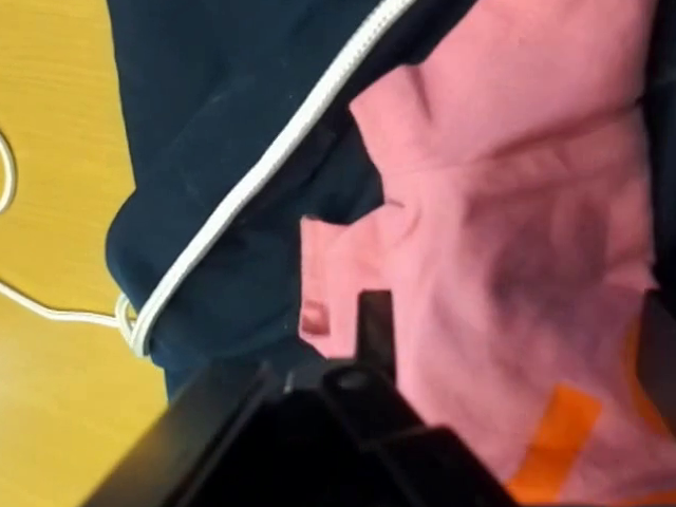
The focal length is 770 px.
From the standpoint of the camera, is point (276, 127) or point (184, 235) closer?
point (276, 127)

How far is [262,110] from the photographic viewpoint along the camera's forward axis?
0.846ft

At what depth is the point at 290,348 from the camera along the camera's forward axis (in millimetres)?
294

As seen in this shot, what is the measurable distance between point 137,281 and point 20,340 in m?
0.403

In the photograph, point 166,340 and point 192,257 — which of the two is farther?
point 166,340

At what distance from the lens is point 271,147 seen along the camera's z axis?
0.822ft

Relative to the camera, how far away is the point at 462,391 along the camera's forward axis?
19.0 centimetres

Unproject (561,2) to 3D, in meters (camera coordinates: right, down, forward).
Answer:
(0.056, -0.063, 0.192)

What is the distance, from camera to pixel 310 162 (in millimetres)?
258

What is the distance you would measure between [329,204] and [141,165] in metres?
0.091

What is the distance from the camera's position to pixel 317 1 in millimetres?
245

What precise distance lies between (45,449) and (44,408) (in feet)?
0.145

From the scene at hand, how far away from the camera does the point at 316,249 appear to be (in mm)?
266

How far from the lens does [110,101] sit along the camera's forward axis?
0.528 m

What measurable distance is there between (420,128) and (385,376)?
94mm

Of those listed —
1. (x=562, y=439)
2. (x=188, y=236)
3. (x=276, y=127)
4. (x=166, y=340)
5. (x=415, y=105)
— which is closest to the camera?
(x=562, y=439)

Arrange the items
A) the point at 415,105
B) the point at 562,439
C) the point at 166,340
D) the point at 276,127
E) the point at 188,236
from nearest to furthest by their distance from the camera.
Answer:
the point at 562,439 < the point at 415,105 < the point at 276,127 < the point at 188,236 < the point at 166,340

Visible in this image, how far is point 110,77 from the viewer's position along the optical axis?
0.521 meters

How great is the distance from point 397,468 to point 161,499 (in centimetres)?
2.9

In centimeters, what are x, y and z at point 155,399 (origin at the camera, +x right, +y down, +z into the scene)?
(-13.7, 11.1, 59.6)

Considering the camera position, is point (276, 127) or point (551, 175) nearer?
point (551, 175)

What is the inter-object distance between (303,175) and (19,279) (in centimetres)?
44.7

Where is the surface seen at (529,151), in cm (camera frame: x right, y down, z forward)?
(5.0, -2.6, 19.7)
